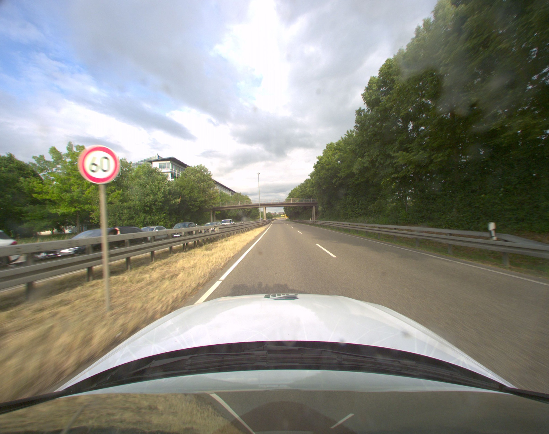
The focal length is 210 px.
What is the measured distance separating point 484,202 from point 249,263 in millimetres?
12327

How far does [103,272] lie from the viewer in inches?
257

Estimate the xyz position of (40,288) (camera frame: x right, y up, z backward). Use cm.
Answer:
(-571, -172, -494)

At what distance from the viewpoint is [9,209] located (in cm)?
2571

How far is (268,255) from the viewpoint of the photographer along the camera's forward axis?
8349 millimetres

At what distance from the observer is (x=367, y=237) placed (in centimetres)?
1494

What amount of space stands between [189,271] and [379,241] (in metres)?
10.5

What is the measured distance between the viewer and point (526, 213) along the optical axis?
931 centimetres

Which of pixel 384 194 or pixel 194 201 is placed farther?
pixel 194 201

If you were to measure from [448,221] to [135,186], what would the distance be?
3708 centimetres

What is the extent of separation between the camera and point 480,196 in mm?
11944

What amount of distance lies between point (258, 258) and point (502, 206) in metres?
11.8

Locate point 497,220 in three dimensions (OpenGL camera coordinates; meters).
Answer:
(10.63, -0.20, -9.99)

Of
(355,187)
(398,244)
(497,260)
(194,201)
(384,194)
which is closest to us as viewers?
(497,260)

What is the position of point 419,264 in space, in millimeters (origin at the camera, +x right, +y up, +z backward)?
(4275, -1454, -6222)

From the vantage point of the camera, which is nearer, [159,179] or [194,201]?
[159,179]

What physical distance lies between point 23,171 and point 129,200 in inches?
705

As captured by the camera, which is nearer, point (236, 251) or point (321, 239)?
point (236, 251)

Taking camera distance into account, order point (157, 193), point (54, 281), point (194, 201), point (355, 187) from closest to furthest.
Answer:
point (54, 281) < point (355, 187) < point (157, 193) < point (194, 201)

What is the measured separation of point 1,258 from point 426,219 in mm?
19370

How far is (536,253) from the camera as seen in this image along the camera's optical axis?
5262mm

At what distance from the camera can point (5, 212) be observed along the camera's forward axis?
25690mm

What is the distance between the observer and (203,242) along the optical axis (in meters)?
13.6
